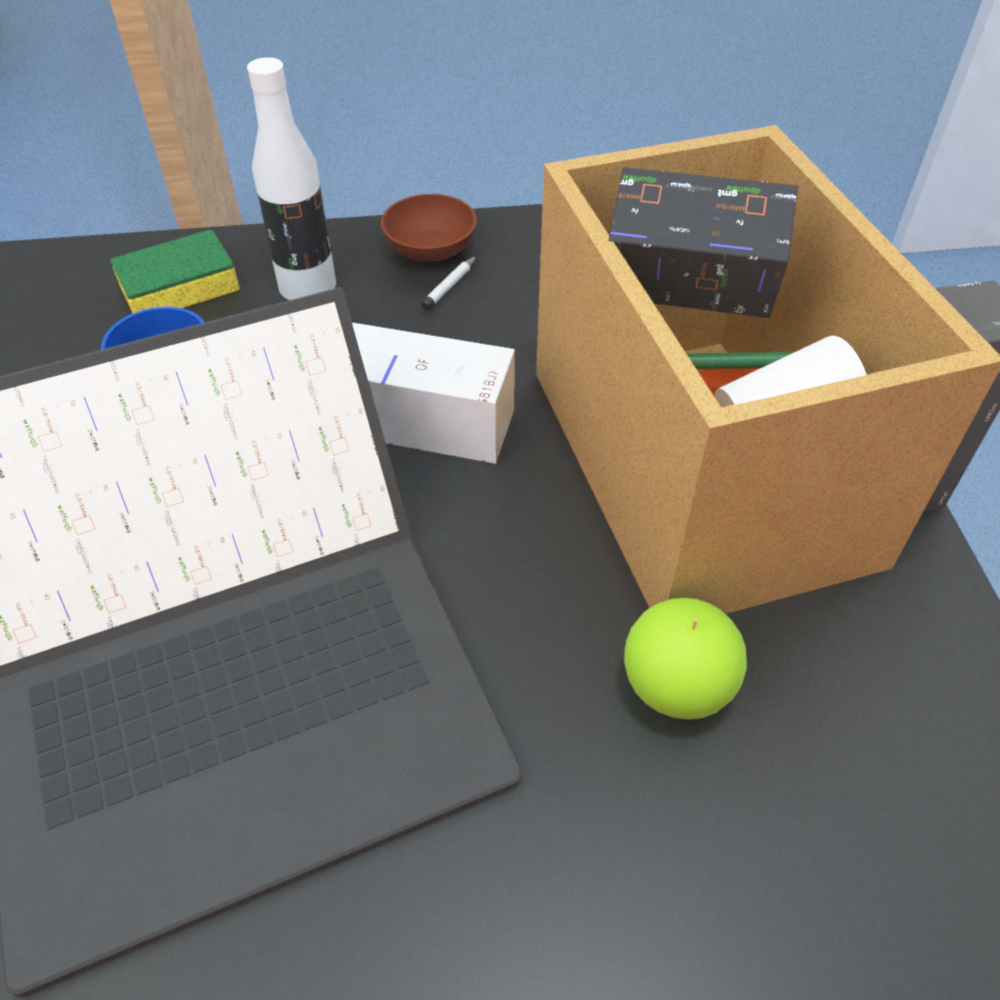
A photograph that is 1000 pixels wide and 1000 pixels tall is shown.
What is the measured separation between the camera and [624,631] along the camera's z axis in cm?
71.3

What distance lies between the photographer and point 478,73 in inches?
112.66

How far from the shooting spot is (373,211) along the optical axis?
93.93 inches

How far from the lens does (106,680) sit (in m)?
0.673

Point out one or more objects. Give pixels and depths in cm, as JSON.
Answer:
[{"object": "box", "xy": [705, 239], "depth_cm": 65.5}, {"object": "bowl", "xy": [429, 226], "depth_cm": 104.5}]

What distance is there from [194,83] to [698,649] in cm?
178.5

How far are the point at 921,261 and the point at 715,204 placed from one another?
183.6 centimetres

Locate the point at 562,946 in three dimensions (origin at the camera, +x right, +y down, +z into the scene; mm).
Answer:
(38, 271, 570)

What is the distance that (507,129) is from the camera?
2.647m

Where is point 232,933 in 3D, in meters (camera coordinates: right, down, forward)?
(-0.164, 0.266, 0.575)

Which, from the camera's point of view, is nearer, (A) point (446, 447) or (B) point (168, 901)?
(B) point (168, 901)

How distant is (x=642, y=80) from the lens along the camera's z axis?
2.831 meters

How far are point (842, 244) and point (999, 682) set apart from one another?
0.341 m

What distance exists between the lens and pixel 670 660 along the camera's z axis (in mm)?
617

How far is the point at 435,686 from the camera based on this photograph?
670 mm

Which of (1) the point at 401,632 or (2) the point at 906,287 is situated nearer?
(2) the point at 906,287

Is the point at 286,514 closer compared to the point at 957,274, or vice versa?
the point at 286,514

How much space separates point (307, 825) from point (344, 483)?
0.253 meters
